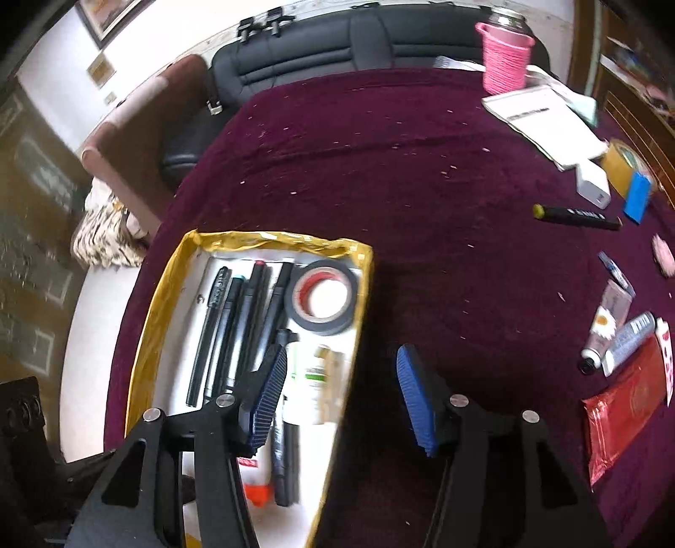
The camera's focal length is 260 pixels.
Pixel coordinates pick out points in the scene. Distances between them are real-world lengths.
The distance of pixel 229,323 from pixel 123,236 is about 1.238 meters.
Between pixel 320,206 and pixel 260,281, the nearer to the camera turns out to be pixel 260,281.
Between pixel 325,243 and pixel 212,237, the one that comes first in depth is pixel 325,243.
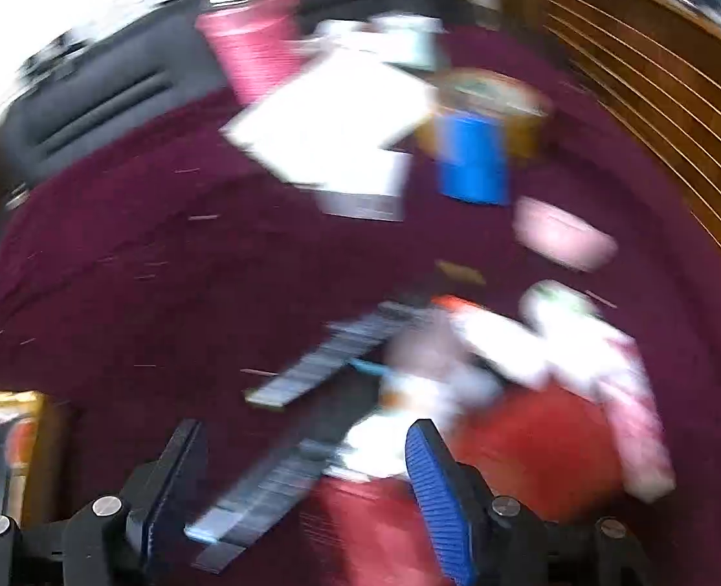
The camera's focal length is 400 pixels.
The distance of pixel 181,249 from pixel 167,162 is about 0.175 meters.
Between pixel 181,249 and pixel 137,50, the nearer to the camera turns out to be pixel 181,249.
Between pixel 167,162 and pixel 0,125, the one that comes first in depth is pixel 167,162.
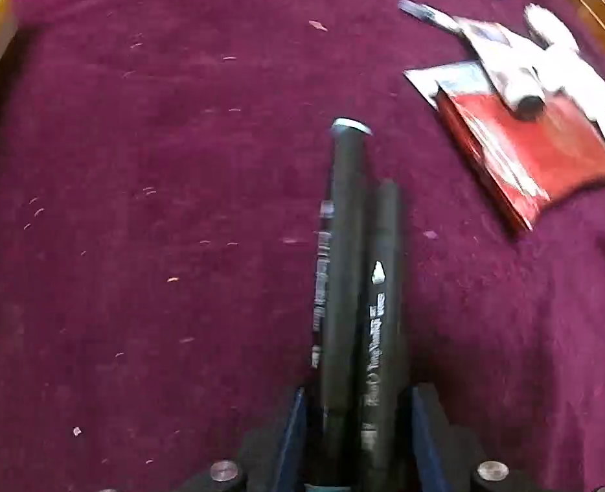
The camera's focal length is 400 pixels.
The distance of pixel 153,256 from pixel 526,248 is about 0.172 meters.
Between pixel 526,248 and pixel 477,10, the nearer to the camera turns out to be pixel 526,248.
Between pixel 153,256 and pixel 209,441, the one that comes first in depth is pixel 209,441.
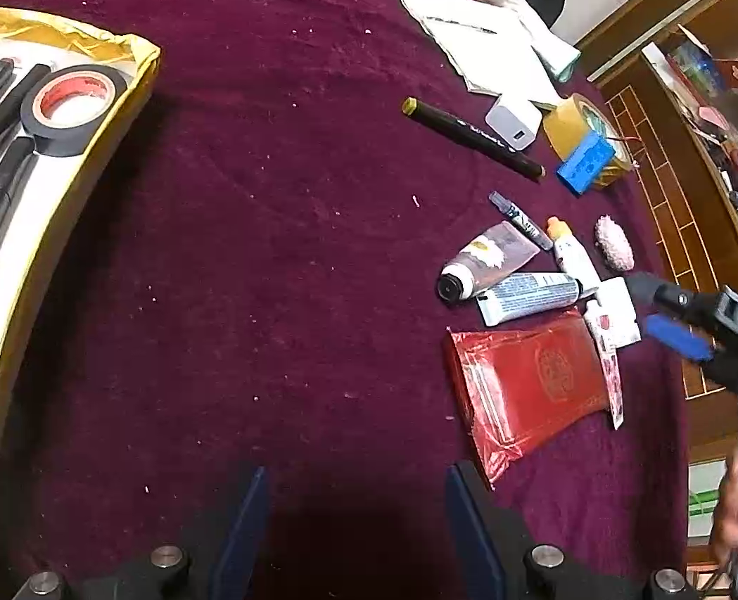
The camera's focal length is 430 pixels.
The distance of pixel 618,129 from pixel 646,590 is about 1.398 meters.
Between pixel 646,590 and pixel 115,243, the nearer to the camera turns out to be pixel 646,590.
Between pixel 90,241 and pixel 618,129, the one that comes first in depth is pixel 90,241.
